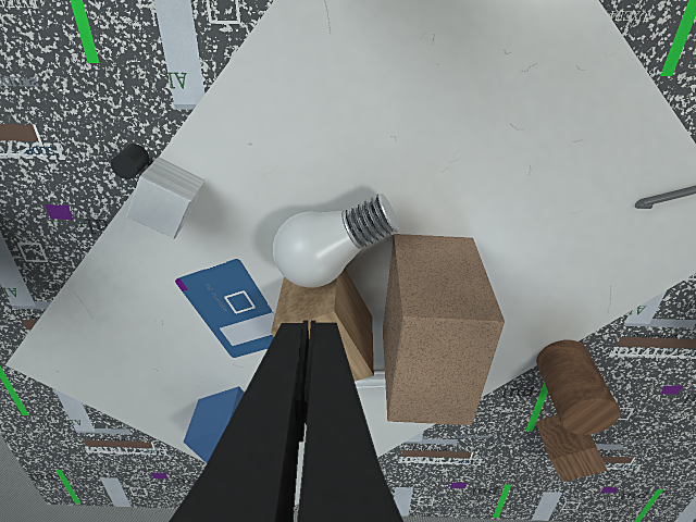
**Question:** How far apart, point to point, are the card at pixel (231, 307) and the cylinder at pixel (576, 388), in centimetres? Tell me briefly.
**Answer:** ~25.5 centimeters

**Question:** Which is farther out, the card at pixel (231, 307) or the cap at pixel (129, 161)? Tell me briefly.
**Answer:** My answer is the card.

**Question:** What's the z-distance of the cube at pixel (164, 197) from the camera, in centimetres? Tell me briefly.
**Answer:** It's about 26.5 centimeters away.

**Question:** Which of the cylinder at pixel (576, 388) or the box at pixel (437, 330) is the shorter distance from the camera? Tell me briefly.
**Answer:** The box is closer to the camera.

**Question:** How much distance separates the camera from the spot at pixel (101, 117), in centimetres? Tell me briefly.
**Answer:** Depth: 27.1 centimeters.

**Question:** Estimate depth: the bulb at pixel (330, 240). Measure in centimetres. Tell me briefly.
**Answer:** I'd estimate 26.9 centimeters.

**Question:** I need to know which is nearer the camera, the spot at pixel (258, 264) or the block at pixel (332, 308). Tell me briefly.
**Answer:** The block at pixel (332, 308) is closer to the camera.

